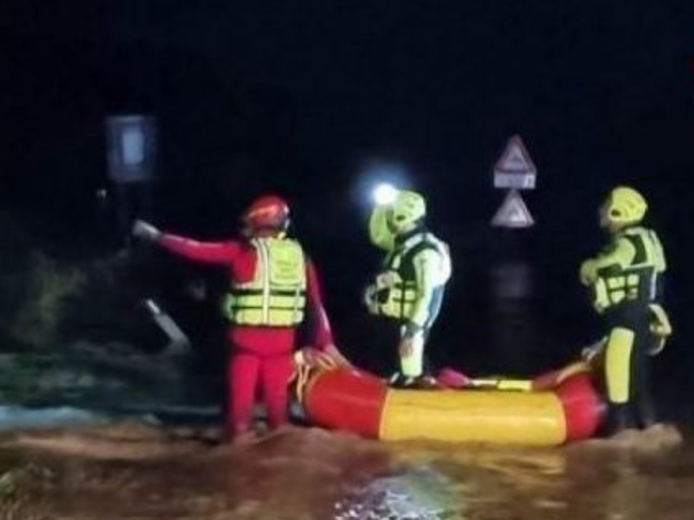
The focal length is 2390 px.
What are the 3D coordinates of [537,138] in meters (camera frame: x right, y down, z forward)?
(2.04, -1.30, 25.71)

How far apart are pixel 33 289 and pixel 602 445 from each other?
605 cm

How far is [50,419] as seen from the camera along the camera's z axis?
13.1 metres

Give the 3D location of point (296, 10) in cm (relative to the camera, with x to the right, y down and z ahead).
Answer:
(-54, -264, 2533)

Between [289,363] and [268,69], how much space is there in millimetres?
13316

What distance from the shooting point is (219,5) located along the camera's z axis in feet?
82.6

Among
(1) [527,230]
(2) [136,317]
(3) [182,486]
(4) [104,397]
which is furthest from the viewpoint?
(1) [527,230]

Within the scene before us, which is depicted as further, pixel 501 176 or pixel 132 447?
pixel 501 176

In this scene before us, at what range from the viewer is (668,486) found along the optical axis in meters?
11.6

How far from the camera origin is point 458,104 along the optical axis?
25943mm

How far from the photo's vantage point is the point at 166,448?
12.2 m

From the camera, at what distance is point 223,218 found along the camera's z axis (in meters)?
23.0

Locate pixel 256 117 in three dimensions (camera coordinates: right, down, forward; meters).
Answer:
(-0.95, -1.50, 25.07)

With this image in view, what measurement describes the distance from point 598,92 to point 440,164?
6.30 ft

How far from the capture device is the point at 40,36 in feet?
79.8

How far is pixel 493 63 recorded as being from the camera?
2599cm

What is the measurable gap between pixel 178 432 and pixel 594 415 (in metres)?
2.22

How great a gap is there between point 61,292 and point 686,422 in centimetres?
508

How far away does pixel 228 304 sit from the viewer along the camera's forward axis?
1209 centimetres

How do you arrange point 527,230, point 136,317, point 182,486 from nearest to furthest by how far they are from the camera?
point 182,486, point 136,317, point 527,230

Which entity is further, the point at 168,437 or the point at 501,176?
the point at 501,176

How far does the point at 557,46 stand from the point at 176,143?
4.53 m

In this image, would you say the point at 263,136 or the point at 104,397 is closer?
the point at 104,397
